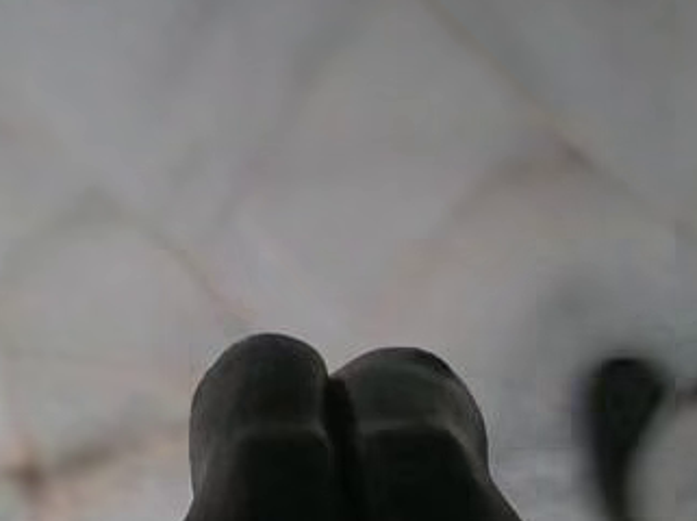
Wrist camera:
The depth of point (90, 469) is 665 millimetres.
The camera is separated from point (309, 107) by 662 millimetres.
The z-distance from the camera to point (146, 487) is 659 millimetres.
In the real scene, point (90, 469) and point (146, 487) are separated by 48 millimetres, point to point.
